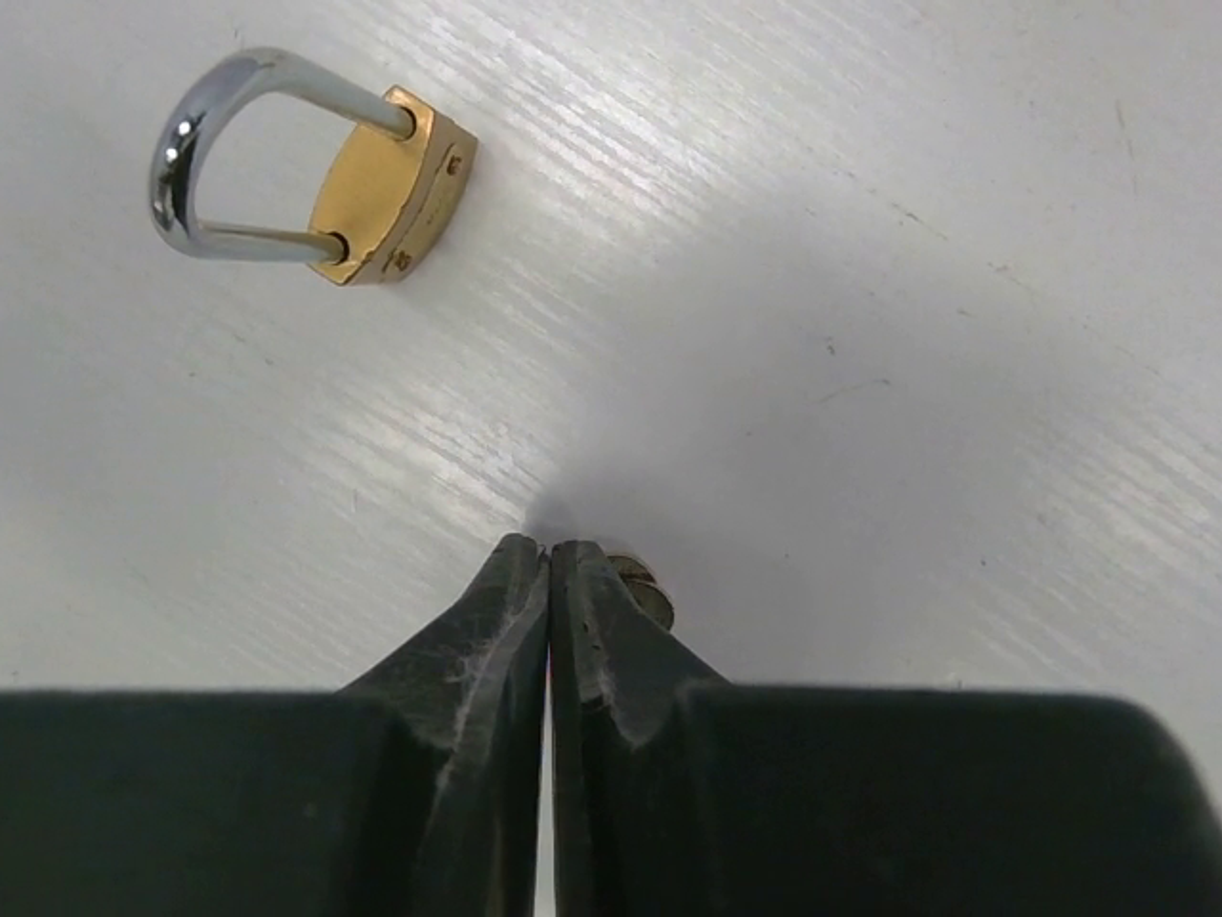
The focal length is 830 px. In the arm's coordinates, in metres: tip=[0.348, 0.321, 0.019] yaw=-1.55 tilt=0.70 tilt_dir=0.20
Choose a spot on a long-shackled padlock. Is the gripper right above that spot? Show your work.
Long-shackled padlock: at (398, 176)
Going straight down, the gripper lands at: (551, 550)
Offset right in the image ~ -0.019 m
Offset up in the image ~ 0.063 m
Image right, in the arm's axes = (cos(yaw), sin(yaw)) = (cos(-1.55), sin(-1.55)) = (0.021, -1.000)
Image up, in the arm's axes = (-sin(yaw), cos(yaw)) = (1.000, 0.021)
Move = offset right * image right + offset up * image up = -0.019 * (0.021, -1.000) + 0.063 * (1.000, 0.021) = (0.063, 0.020) m
Goal = tip + move = (0.348, 0.321) + (0.063, 0.020) = (0.411, 0.341) m
Distance to move = sqrt(0.063**2 + 0.020**2) = 0.066 m
Lined up (within 0.02 m)? 0.066 >= 0.02, so no
